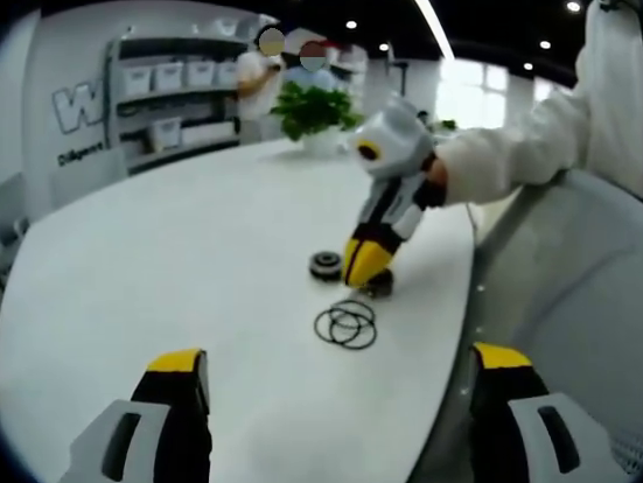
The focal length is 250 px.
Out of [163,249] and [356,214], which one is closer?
[163,249]

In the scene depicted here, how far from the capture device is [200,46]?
166.8 centimetres

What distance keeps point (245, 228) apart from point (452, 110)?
521.1 centimetres

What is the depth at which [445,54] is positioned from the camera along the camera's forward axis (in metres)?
3.433

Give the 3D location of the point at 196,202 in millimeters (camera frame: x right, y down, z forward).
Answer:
(-282, -86, 505)

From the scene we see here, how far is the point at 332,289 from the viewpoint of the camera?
272mm

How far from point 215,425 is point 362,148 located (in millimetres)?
281

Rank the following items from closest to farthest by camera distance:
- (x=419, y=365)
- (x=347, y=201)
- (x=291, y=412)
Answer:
(x=291, y=412) → (x=419, y=365) → (x=347, y=201)

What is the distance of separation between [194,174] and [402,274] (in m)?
0.744

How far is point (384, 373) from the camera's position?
0.178m

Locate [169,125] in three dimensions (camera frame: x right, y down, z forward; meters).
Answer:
(-1.443, -1.075, 1.831)

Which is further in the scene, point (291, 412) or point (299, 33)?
point (299, 33)

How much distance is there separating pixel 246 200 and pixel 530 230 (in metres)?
0.522

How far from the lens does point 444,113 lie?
4.105 m

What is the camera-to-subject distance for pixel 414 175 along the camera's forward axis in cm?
23.4

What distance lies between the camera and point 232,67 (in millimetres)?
1874

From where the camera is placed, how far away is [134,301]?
0.230 metres
